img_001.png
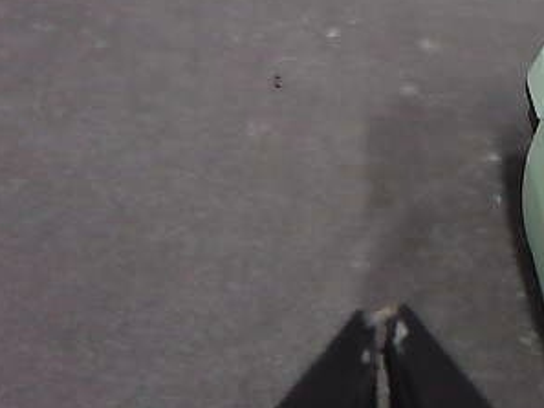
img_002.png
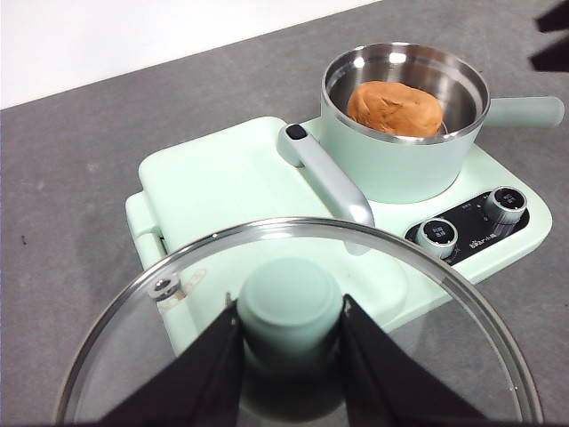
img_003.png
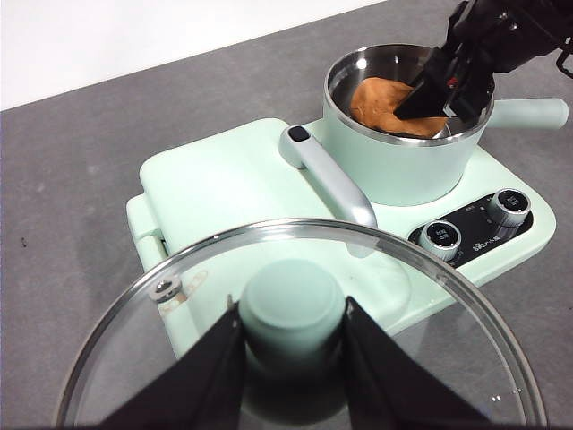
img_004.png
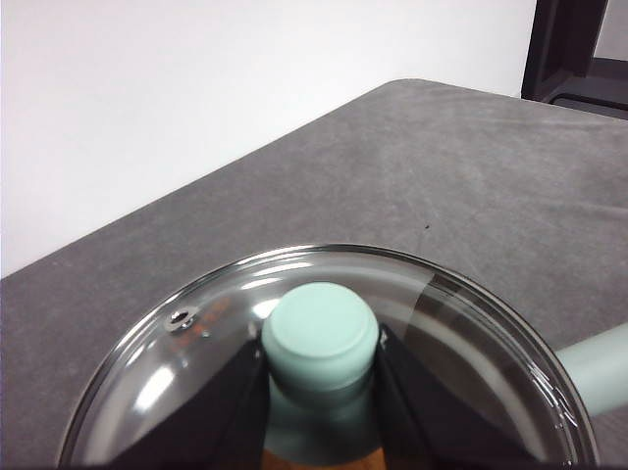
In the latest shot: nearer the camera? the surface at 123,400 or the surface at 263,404 surface at 263,404
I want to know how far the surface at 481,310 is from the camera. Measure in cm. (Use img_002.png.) 15.6
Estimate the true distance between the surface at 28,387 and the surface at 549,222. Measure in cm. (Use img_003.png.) 49.4
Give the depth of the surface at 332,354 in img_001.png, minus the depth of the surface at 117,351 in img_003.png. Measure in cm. -5.2
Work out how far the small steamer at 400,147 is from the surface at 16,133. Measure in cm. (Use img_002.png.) 53.7
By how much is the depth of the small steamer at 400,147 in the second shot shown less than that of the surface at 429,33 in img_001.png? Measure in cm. 19.9
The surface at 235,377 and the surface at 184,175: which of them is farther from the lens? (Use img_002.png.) surface at 184,175
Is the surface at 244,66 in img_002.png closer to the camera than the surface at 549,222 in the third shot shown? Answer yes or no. no
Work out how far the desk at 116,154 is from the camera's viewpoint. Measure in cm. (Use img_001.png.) 39.2
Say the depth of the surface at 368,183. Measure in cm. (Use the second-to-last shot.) 39.0
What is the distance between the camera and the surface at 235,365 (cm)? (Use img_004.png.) 9.8
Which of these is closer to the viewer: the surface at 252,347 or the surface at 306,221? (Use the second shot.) surface at 252,347
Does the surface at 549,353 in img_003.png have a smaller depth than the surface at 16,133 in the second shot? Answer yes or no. yes
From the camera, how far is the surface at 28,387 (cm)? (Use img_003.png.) 35.3
